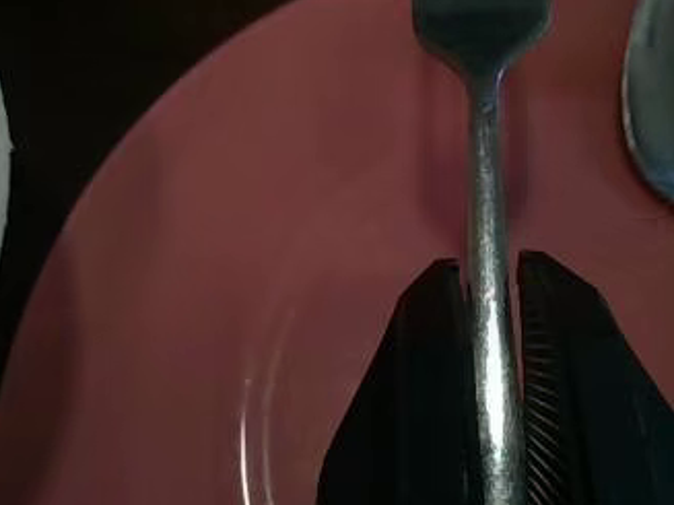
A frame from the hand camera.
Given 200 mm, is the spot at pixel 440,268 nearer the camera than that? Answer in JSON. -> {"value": true}
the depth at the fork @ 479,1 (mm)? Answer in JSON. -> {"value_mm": 122}
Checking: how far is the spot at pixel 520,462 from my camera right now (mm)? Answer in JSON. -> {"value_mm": 81}
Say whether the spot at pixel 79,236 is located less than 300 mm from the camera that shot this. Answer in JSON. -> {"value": true}
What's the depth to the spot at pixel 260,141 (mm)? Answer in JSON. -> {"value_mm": 153}
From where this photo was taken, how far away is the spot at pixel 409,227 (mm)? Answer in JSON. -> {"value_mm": 148}
